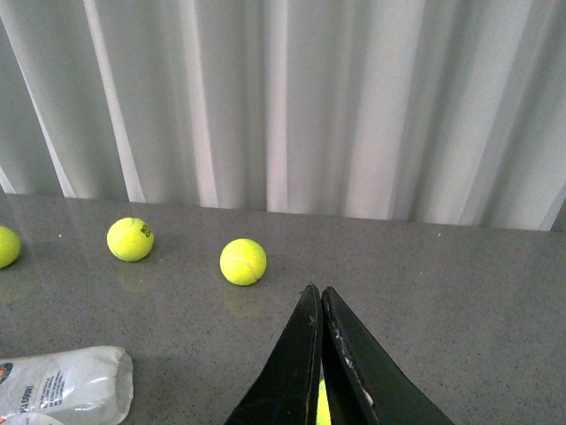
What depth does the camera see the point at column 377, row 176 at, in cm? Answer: ~66.2 cm
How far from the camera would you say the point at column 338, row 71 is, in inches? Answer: ~22.9 in
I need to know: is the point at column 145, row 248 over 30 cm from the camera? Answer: yep
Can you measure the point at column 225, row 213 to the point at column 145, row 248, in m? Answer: ~0.189 m
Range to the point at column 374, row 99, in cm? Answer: ~59.0 cm
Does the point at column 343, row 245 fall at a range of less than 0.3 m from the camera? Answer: nope
